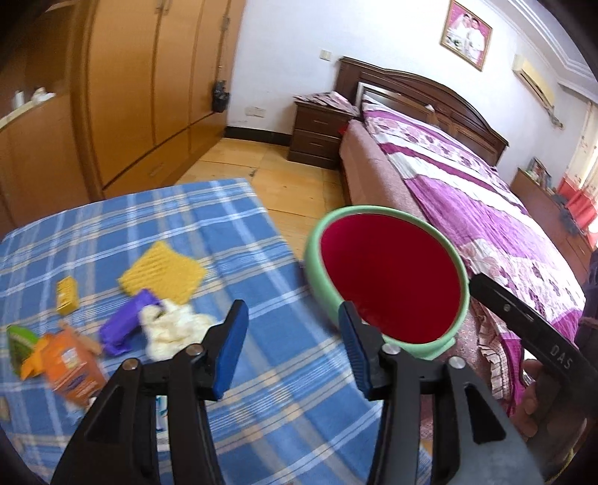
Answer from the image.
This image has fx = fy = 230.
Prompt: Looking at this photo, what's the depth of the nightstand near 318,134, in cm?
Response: 163.7 centimetres.

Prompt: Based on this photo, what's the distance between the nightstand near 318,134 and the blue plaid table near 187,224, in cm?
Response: 161.7 centimetres.

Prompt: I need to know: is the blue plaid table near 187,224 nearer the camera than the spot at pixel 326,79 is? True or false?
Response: True.

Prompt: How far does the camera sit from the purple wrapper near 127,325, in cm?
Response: 15.5 centimetres.

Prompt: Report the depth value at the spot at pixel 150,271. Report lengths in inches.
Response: 8.4 inches.

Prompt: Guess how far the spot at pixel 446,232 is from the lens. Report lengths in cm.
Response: 56.2 centimetres.

